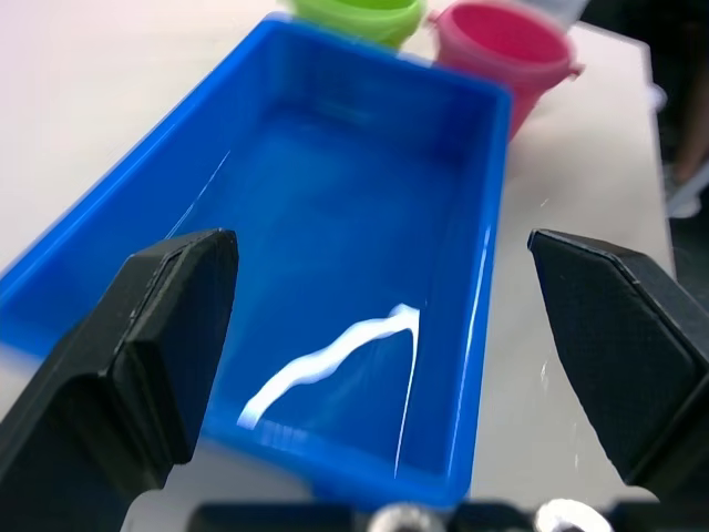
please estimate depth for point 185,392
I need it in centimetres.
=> I'd say 6.6 centimetres.
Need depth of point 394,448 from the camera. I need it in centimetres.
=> About 20.4 centimetres from the camera.
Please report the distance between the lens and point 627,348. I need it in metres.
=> 0.067 metres, roughly.
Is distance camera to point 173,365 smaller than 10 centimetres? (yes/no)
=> Yes
